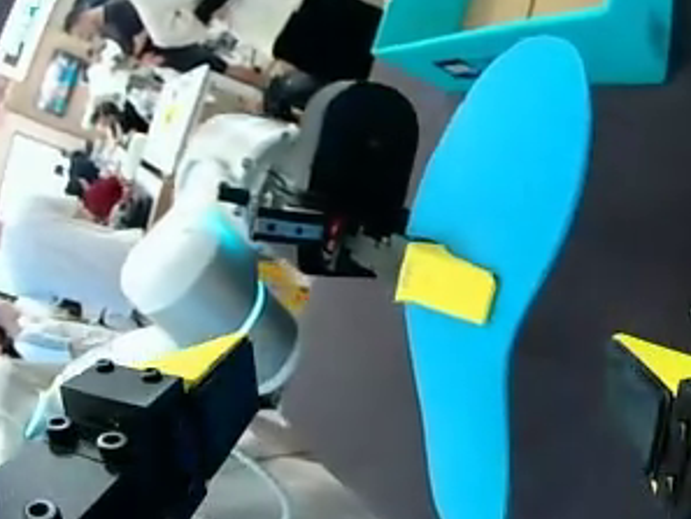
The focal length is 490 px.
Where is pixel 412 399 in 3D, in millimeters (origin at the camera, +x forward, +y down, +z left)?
(657, 195, -87)

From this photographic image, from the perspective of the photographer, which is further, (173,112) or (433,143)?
(173,112)

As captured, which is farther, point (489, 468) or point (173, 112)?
point (173, 112)

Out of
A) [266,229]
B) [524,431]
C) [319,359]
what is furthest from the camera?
[319,359]

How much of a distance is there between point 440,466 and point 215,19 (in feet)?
4.988

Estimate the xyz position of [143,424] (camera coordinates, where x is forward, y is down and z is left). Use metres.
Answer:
(0.075, 0.029, 0.035)

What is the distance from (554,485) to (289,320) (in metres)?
0.327

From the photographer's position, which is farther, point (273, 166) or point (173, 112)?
point (173, 112)

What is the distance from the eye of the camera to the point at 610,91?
466 mm

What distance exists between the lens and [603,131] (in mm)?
470

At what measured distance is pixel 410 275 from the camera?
8.06 inches

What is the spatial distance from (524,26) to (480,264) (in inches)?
12.91

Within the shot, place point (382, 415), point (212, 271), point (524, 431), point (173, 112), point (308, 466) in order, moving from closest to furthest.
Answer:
point (212, 271)
point (524, 431)
point (382, 415)
point (308, 466)
point (173, 112)

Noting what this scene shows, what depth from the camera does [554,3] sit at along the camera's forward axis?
1.770 feet

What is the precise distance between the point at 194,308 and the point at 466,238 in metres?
0.261

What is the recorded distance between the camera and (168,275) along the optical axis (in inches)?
15.02

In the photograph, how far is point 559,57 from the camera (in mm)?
183

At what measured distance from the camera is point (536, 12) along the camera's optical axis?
0.565 metres

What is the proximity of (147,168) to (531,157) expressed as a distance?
3.331 metres

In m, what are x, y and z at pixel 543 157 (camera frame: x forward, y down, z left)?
(0.180, -0.039, -0.078)

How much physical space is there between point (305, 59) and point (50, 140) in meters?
6.069

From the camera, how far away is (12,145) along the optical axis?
5.731 metres

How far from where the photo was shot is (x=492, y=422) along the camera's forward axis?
0.199 metres
